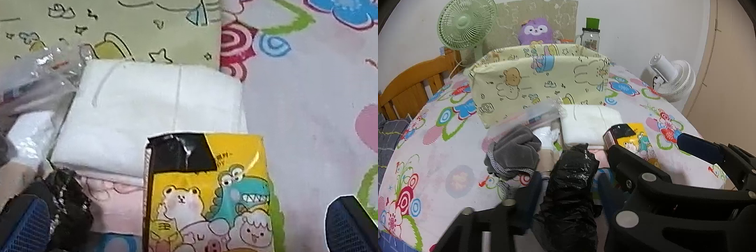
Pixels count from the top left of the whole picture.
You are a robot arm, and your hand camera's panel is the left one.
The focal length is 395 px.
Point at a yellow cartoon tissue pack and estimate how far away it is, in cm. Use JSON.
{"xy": [212, 232], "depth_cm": 14.1}
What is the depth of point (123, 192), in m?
0.182
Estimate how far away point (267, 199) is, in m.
0.147
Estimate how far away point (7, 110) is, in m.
0.200
